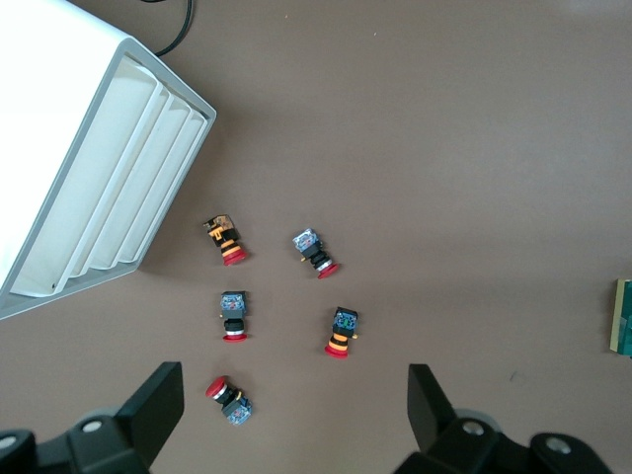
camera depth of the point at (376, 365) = 64 cm.
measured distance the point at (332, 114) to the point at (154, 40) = 30 cm.
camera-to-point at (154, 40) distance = 59 cm.
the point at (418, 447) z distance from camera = 65 cm.
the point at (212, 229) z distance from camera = 58 cm.
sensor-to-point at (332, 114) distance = 60 cm.
